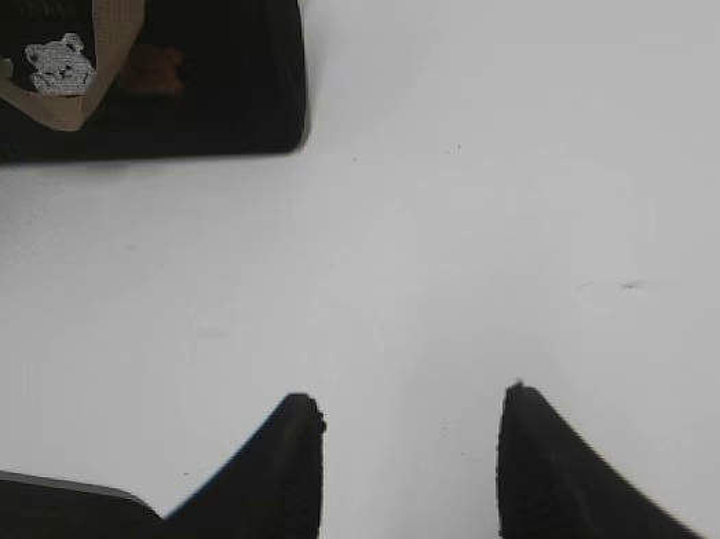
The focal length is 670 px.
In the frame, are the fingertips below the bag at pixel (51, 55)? Yes
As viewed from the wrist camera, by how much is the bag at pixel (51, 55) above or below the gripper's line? Up by 0.043 metres
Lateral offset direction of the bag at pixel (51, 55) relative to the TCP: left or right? Left
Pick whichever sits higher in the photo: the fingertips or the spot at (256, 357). The spot at (256, 357)
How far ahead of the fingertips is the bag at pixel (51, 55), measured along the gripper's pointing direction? 0.308 metres
